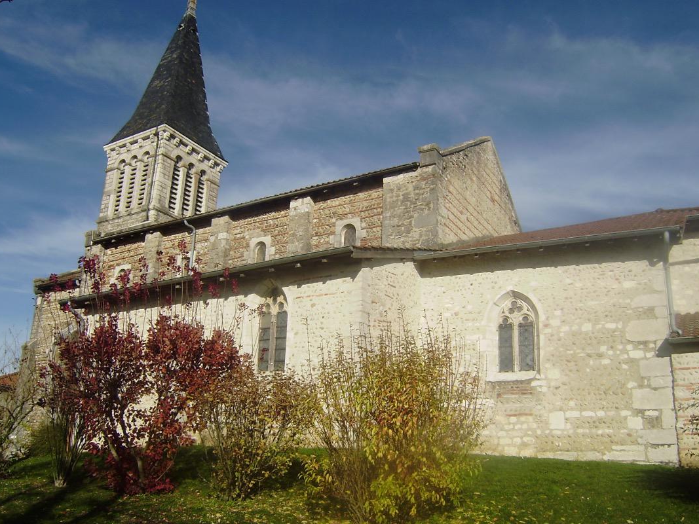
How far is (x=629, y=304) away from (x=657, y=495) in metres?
4.13

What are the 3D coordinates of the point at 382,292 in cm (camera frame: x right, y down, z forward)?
(70, 65, 1328)

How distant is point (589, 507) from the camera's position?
8538 millimetres

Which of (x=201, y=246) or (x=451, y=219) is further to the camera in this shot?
(x=201, y=246)

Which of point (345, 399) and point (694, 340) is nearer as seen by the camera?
point (345, 399)

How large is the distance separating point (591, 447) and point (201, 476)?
23.2 ft

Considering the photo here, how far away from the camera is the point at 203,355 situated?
10.4 m

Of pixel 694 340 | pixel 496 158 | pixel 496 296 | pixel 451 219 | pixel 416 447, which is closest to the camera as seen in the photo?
pixel 416 447

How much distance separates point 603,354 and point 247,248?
36.5 feet

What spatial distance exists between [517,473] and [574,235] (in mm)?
5240

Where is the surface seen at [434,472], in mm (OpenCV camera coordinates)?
(1097, 2715, 8026)

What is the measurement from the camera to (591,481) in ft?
31.4

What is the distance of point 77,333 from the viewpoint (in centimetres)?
1322

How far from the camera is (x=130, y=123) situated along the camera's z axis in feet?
105

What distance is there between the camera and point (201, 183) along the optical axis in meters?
32.1

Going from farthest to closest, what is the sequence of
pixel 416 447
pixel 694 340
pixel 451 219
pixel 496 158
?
pixel 496 158 → pixel 451 219 → pixel 694 340 → pixel 416 447

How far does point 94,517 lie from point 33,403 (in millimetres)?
4985

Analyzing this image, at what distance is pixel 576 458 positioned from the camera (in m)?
11.6

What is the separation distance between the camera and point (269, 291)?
14726mm

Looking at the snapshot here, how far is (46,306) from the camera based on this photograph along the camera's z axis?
24067 mm

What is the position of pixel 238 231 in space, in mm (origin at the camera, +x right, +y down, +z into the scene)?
(-3566, -976, 19875)

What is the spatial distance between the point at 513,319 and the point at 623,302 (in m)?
2.19

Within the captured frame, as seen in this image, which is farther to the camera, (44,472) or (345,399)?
(44,472)
